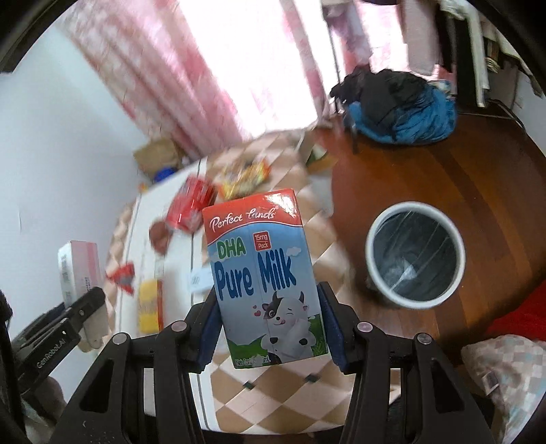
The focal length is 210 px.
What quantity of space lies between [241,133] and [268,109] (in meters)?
0.247

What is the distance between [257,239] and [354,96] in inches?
40.39

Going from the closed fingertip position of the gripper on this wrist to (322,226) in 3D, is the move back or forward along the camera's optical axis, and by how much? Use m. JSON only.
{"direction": "forward", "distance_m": 0.177}

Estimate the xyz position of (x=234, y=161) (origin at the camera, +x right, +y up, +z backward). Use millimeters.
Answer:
(-82, 156, -442)

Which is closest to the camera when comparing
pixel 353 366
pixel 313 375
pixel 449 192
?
pixel 353 366

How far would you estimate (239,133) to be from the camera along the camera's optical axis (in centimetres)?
106.6

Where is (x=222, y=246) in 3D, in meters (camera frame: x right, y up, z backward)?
(-0.024, -0.007, -0.102)

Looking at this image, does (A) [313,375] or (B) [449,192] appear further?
(B) [449,192]

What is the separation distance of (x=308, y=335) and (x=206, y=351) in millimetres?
48

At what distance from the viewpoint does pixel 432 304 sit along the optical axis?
31.0 cm

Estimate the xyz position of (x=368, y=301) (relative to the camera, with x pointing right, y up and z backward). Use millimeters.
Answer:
(308, -221, -598)

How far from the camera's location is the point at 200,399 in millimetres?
227

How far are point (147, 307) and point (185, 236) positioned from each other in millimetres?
158

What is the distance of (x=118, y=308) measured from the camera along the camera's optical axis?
0.364 m

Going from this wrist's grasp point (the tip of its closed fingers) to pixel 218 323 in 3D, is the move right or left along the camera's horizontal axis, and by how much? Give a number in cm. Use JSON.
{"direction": "left", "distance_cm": 2.7}

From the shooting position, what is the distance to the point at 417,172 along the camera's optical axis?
736mm

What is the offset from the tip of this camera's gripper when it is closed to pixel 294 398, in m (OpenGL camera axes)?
(0.027, -0.166, -0.068)

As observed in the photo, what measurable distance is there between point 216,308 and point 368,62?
114.7cm

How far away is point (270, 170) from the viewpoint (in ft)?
1.265

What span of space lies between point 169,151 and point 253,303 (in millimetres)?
1194

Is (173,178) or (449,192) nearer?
(173,178)

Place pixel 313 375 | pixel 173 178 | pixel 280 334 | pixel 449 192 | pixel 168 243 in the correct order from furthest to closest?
pixel 449 192
pixel 173 178
pixel 168 243
pixel 313 375
pixel 280 334

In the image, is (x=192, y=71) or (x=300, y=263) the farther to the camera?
(x=192, y=71)

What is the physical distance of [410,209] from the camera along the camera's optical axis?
0.421 m

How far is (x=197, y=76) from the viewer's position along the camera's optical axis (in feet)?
2.292

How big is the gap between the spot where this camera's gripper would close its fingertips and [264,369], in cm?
17.0

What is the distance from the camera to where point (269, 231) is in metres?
0.102
